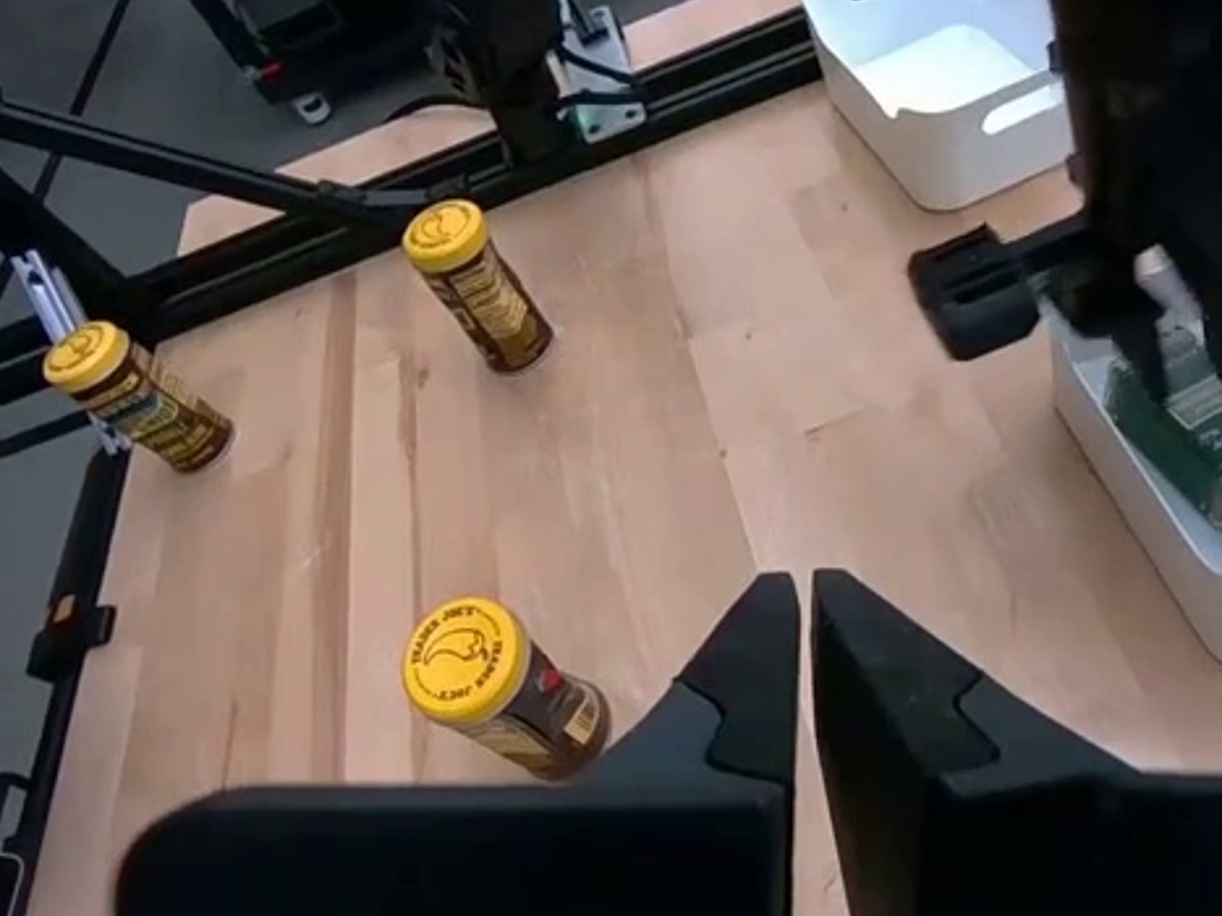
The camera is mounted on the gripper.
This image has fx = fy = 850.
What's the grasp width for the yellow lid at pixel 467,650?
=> 0.047 metres
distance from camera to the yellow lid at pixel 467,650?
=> 0.327 metres
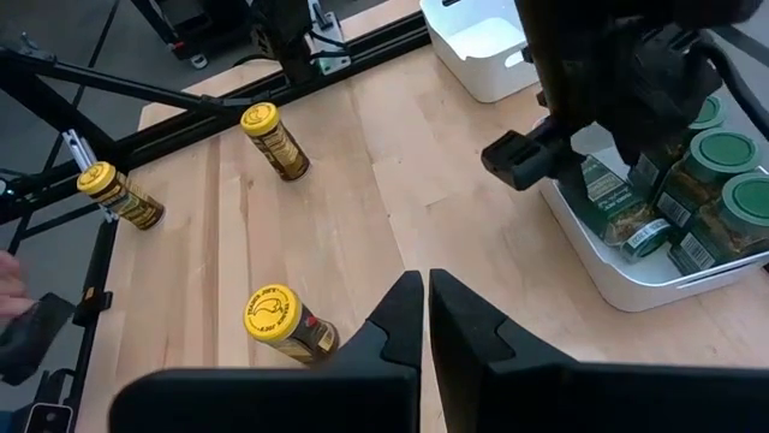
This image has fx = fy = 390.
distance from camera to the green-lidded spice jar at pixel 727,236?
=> 0.277 metres
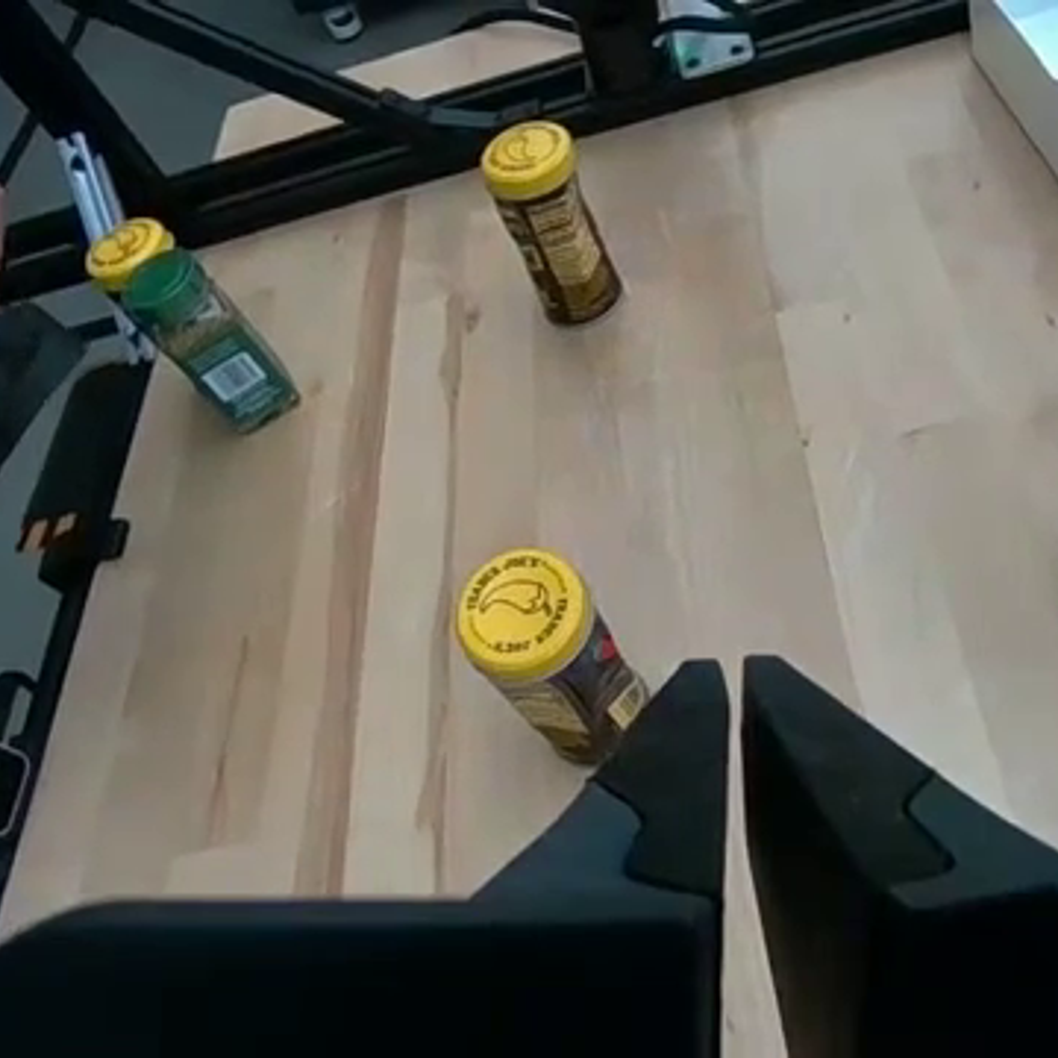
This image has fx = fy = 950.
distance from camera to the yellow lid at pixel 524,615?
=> 0.338 metres
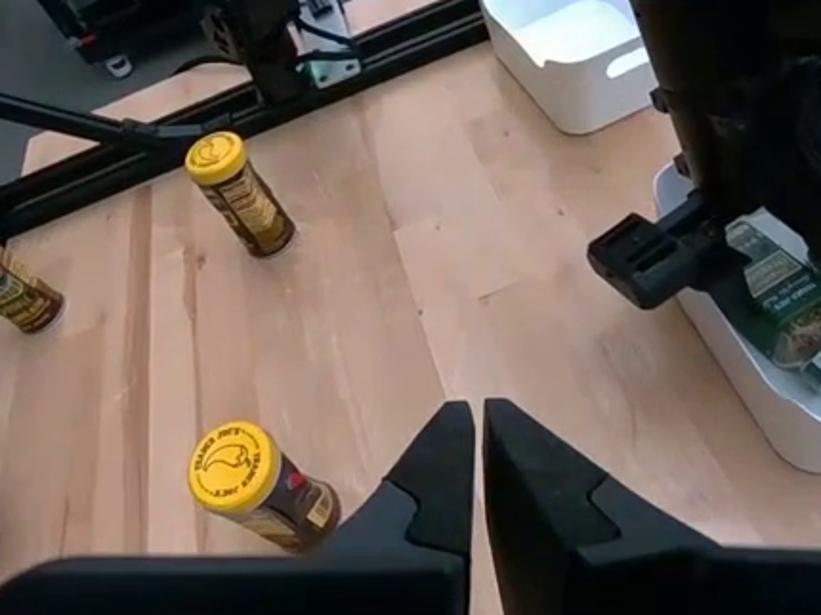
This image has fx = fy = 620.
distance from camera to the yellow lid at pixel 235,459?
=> 0.328 metres
